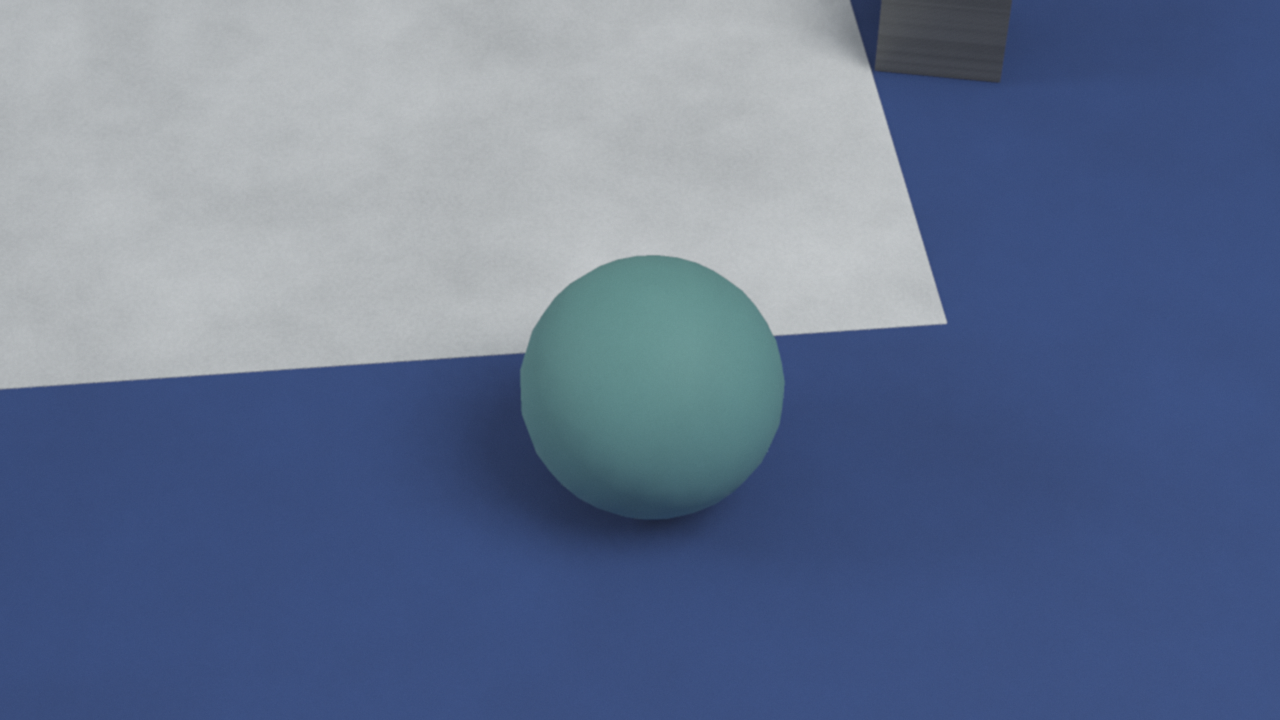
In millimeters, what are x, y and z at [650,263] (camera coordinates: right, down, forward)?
(2, -20, 510)

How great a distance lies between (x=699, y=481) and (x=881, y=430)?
66 millimetres

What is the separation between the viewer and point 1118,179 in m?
0.62

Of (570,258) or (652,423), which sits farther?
(570,258)

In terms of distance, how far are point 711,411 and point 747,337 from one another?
0.061 ft

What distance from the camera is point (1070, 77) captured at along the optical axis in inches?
25.55

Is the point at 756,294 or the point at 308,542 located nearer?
the point at 308,542

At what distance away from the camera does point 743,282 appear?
1.928 ft

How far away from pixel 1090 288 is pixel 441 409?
6.35 inches

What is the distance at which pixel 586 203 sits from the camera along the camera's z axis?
608 mm

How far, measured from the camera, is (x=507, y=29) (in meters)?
0.66

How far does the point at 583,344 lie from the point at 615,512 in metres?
0.04

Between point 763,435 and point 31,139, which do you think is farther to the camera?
point 31,139

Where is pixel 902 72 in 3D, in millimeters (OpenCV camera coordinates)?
(70, -77, 648)

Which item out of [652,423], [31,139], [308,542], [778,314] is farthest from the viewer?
[31,139]

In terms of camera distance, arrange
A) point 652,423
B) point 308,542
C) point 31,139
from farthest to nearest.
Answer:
point 31,139
point 308,542
point 652,423

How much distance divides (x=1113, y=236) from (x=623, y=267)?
153 millimetres

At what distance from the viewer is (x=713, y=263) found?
59.2 centimetres

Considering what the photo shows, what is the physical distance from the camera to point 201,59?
2.129 ft

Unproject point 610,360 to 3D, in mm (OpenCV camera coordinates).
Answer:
(-6, 0, 494)

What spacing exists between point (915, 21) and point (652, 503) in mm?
190

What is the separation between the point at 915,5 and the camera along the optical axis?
24.89 inches

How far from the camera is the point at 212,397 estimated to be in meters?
0.56
